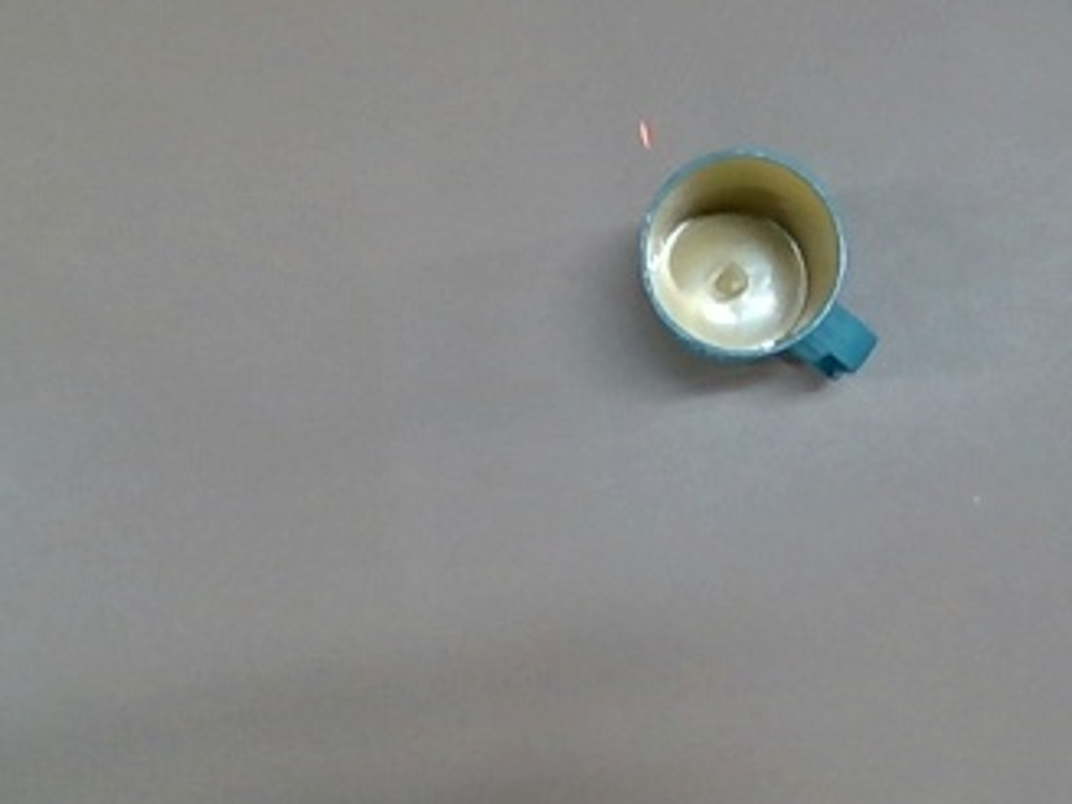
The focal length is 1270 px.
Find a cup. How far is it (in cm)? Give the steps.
Pixel: (740, 233)
Edge pixels: (711, 153), (772, 354)
Size in the image = √((772 − 711)² + (354 − 153)²) = 210 px
Physical size ≈ 9.9 cm
Distance = focal length × physical size ÷ size in the image = 1270 × 9.9 ÷ 210 = 59.9 cm
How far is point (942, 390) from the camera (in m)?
0.587
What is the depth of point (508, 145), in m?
0.597
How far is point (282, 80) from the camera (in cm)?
60.2
